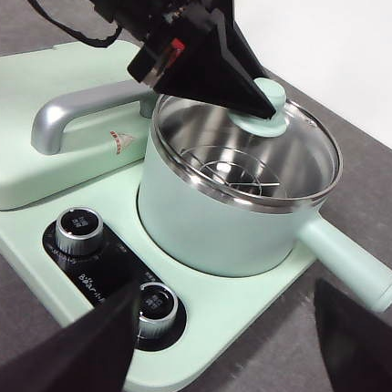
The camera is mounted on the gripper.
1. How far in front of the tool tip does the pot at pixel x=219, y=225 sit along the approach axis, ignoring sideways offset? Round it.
About 16 cm.
